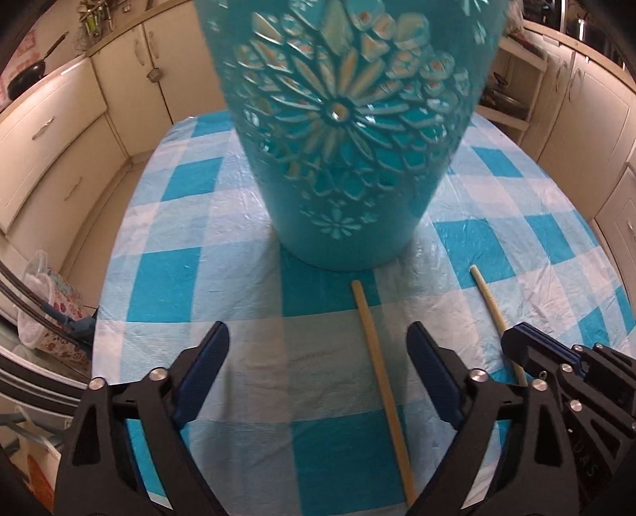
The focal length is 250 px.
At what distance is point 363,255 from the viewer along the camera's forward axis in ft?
0.421

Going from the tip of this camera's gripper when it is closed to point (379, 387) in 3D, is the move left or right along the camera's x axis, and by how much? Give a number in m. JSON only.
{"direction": "right", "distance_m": 0.031}

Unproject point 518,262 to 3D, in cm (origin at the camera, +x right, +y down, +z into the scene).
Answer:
(15.6, 0.4, 14.1)

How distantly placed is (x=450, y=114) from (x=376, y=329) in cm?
10.7

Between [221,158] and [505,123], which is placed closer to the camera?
[221,158]

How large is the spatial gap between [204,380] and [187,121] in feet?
1.108

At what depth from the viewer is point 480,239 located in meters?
0.155

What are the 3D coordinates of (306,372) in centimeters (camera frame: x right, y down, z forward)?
(-0.5, 5.7, 11.3)

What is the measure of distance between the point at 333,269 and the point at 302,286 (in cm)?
2.0

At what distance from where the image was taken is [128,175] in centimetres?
97.8

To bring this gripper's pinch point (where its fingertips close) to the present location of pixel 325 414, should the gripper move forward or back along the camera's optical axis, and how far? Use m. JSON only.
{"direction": "back", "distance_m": 0.030}

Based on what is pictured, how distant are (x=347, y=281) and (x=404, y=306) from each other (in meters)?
0.036

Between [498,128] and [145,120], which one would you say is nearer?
[498,128]

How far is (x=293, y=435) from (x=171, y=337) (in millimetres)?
89

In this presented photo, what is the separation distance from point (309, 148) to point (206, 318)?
0.109 metres

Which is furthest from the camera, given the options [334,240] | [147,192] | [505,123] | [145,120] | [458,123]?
[145,120]

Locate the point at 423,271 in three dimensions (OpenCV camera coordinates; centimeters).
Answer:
(6.7, 0.8, 14.3)

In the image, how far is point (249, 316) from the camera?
13.1 cm

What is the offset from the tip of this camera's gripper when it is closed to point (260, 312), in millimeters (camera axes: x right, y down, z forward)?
(-31, -4, 2)

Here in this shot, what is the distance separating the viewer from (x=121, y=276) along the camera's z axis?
0.474 feet

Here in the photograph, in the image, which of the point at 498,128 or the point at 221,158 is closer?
the point at 221,158

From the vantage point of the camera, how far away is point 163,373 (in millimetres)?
65

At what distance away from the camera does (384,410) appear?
0.326 feet

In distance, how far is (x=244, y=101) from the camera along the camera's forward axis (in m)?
0.069

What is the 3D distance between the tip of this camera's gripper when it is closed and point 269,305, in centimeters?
2.8

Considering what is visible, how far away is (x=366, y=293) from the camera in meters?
0.136

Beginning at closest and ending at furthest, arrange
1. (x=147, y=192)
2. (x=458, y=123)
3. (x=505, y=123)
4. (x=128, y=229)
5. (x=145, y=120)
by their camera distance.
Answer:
(x=458, y=123), (x=128, y=229), (x=147, y=192), (x=505, y=123), (x=145, y=120)
